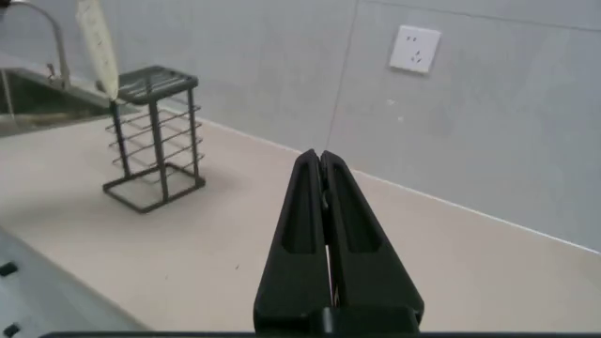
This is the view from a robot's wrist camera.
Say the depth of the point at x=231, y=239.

About 482 millimeters

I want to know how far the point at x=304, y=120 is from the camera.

About 808 millimeters

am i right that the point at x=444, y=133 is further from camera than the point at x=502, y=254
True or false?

True

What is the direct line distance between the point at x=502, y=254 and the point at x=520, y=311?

About 119 millimeters

